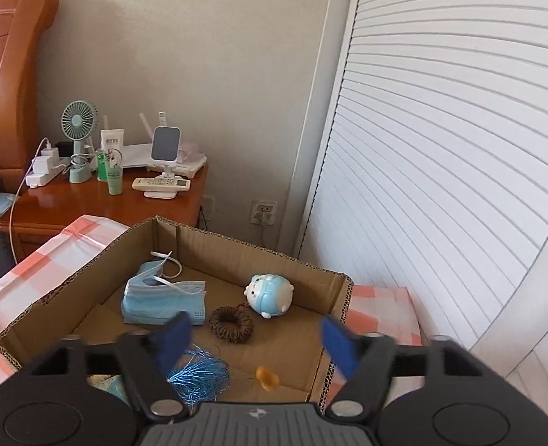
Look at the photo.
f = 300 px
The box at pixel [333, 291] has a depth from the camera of 33.3 cm.
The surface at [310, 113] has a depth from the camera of 86.3 cm.
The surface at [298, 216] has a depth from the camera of 103.4 cm.
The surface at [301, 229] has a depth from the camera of 102.6 cm.
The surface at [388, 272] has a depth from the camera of 49.3 cm.
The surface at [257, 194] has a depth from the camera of 100.3 cm.
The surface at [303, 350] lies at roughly 29.7 cm from the camera.
